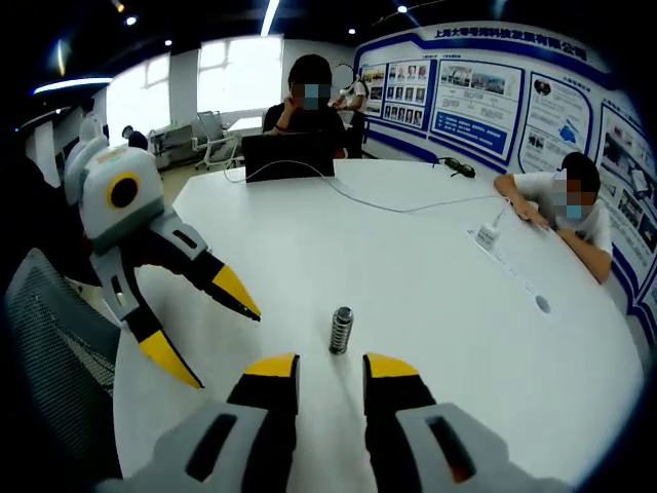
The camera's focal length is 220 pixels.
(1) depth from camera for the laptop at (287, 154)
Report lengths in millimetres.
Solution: 474 millimetres.
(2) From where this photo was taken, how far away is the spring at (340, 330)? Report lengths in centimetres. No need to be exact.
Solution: 16 centimetres.
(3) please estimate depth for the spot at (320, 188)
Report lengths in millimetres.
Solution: 469 millimetres.
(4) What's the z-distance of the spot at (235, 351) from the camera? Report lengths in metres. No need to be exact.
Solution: 0.17 metres.
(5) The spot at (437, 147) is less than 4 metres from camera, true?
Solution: Yes.
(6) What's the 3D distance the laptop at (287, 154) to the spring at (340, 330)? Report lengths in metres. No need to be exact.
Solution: 0.45 metres.
